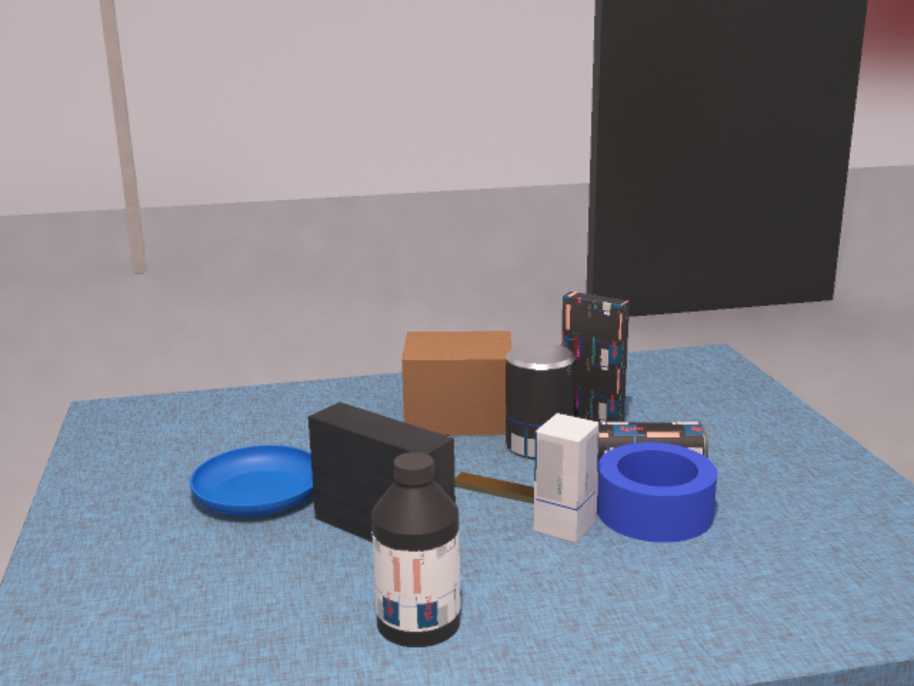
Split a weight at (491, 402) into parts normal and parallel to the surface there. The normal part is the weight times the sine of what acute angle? around 0 degrees
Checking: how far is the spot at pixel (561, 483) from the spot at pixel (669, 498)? around 97 mm
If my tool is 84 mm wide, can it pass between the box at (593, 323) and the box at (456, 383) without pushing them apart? no
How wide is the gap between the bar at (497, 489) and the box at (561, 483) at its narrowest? around 20 mm
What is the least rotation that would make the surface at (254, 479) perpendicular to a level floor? around 90 degrees
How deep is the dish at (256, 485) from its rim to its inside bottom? around 20 mm
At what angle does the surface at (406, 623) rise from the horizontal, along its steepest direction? around 90 degrees
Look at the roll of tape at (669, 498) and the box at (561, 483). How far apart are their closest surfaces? around 6 mm
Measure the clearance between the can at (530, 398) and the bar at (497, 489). around 65 mm
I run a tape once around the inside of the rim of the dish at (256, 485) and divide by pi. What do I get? around 128 mm
